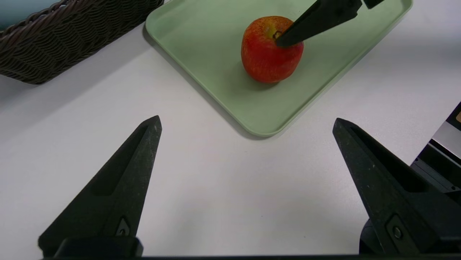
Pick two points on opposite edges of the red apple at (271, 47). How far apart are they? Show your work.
True size ≈ 8.1 cm
Endpoints: (268, 82), (275, 16)
Apparent size = √((275 − 268)² + (82 − 16)²) = 66 px
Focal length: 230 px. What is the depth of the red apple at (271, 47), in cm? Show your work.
Distance = focal length × true size / apparent size = 230 × 8.1 / 66 = 28.2 cm
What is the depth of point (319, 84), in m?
0.33
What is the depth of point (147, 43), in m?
0.35
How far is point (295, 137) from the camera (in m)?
0.30
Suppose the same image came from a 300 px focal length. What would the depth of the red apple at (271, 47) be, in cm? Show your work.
Distance = focal length × true size / apparent size = 300 × 8.1 / 66 = 36.8 cm
